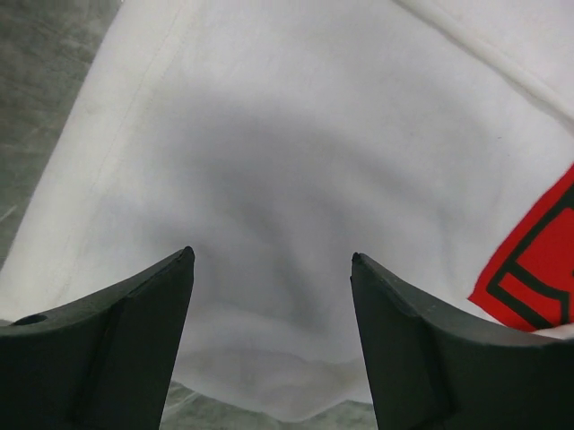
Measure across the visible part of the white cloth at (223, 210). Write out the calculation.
True span: about 24.9 cm
Opposite edges: (28, 210), (527, 210)
Span in the image = 527 - 28 = 499 px
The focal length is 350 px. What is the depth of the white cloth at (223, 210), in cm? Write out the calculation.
Distance = focal length * true span / span in the image = 350 * 24.9 / 499 = 17.5 cm
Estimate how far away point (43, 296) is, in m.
0.162
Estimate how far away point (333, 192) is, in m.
0.171
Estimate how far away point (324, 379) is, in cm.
20.6
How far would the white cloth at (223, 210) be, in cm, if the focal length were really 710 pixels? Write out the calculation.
Distance = focal length * true span / span in the image = 710 * 24.9 / 499 = 35.4 cm
